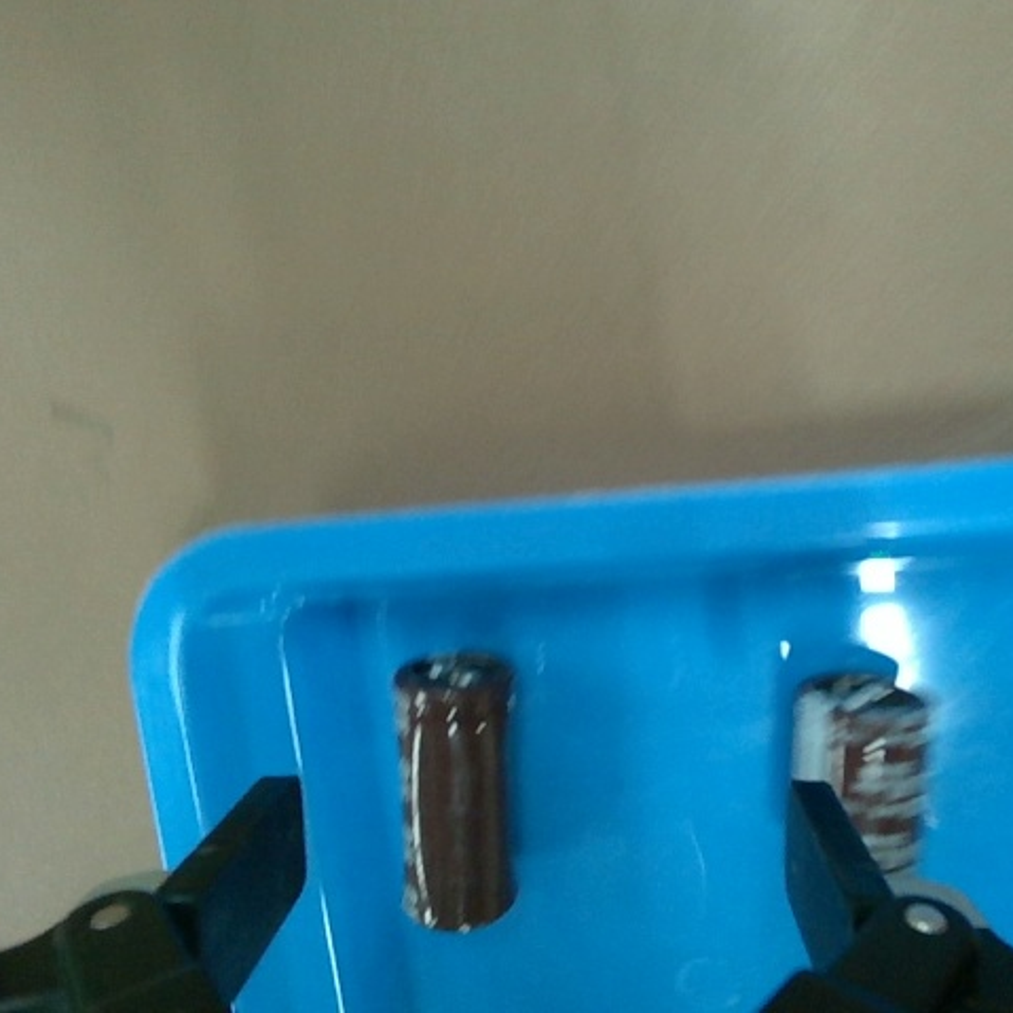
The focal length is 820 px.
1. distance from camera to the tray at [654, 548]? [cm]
17 centimetres.
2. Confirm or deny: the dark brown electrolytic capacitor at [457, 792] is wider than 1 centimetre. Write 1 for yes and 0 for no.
1
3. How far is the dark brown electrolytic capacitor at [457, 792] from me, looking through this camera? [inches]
8 inches.
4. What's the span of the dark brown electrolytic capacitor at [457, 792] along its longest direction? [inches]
3 inches.
